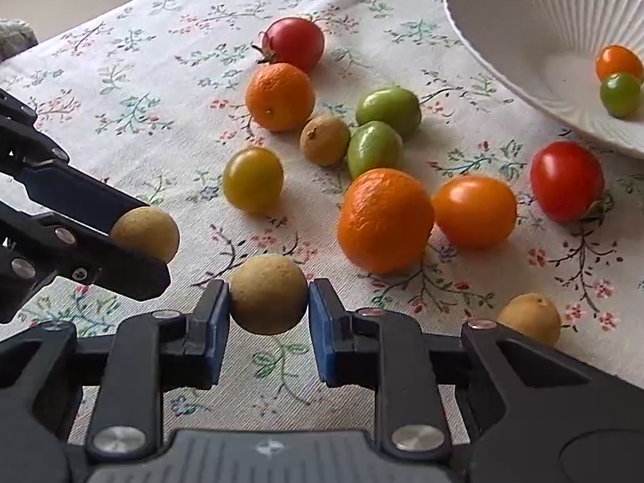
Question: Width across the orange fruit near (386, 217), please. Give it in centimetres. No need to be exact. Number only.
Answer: 3

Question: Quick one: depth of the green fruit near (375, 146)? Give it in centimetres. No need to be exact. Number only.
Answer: 23

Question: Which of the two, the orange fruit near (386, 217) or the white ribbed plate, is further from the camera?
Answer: white ribbed plate

